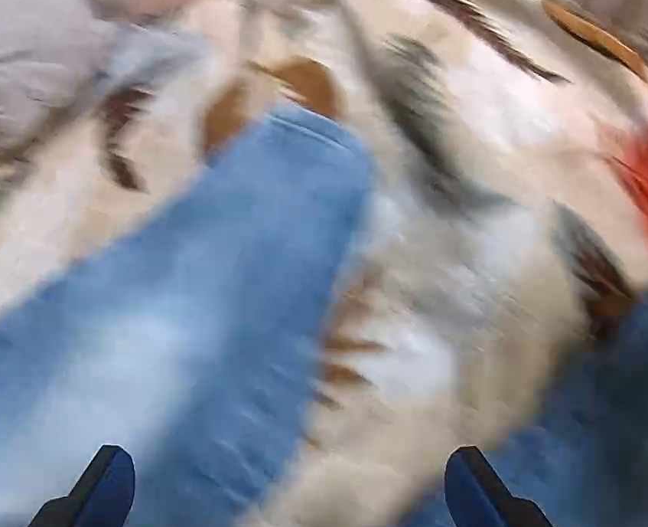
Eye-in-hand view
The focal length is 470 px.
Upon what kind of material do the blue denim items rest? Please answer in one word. Fabric
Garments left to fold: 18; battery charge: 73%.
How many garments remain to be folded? 18 garments
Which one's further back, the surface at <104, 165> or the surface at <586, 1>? the surface at <586, 1>
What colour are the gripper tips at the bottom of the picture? The gripper tips are black or very dark blue.
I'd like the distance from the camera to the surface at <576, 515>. 13.3 centimeters
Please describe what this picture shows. The picture is a blurred view of blue denim items lying on a beige fabric with a leaf-like or feather-like pattern, with two dark gripper tips at the bottom edge and a greyish item at the upper left.
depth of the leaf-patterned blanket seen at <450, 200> 22.7 centimeters
